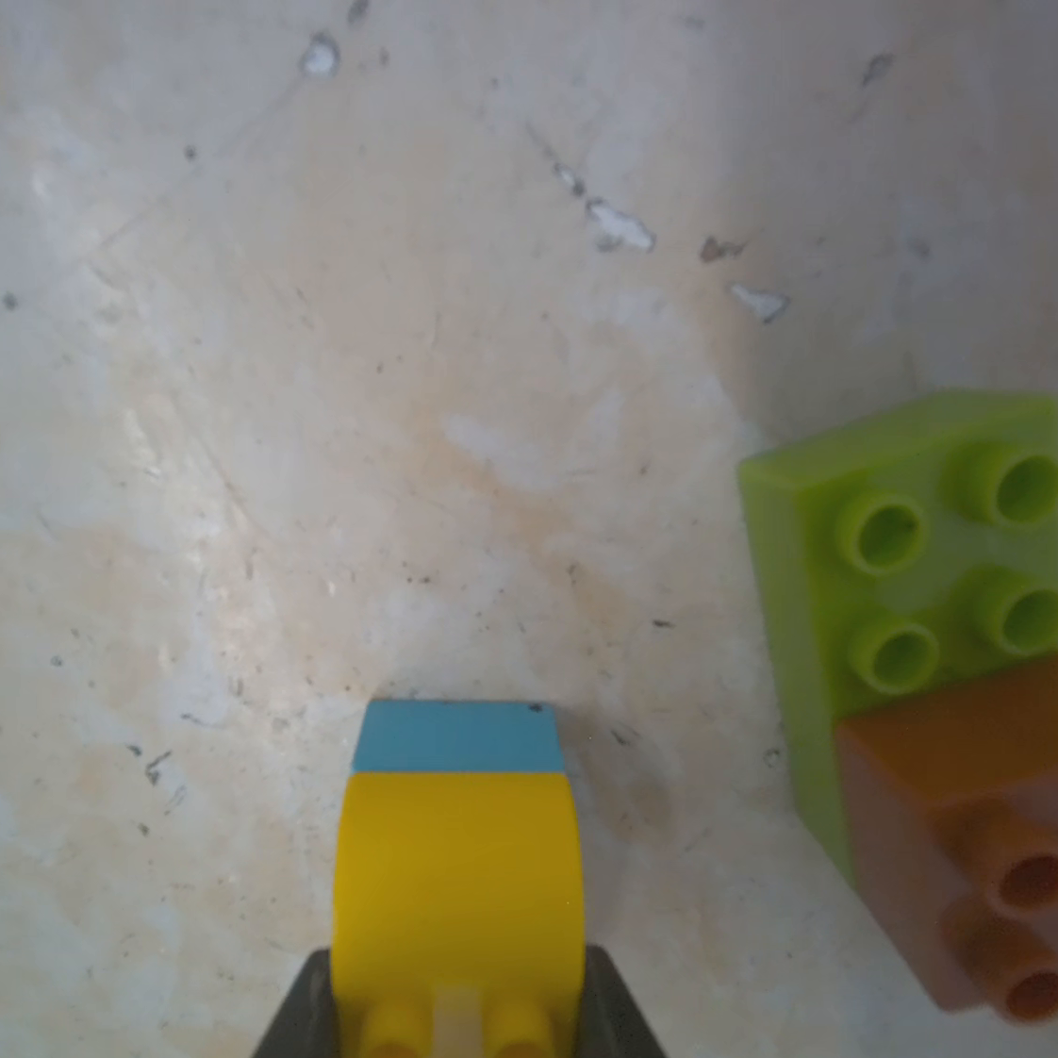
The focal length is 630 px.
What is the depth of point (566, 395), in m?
0.092
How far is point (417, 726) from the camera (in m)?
0.100
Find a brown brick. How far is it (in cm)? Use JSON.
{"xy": [1018, 775], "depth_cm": 7.1}
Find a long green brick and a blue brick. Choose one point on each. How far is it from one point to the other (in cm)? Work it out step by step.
Long green brick: at (900, 530), depth ≈ 7.9 cm
Blue brick: at (457, 737), depth ≈ 9.7 cm
Offset in the image plane ≈ 6.2 cm
Depth offset = 9.7 - 7.9 = 1.8 cm
Straight-line distance = √(offset in the image plane² + depth offset²) = √(6.2² + 1.8²) = 6.5 cm
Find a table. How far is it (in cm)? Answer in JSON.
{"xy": [61, 440], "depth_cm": 9.6}
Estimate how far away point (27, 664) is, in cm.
10.8
